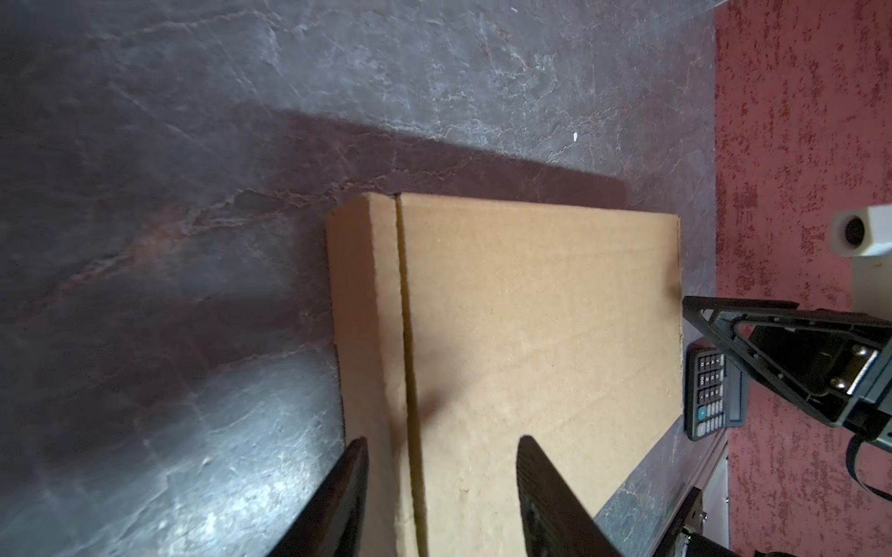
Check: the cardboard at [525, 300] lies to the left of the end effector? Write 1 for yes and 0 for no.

0

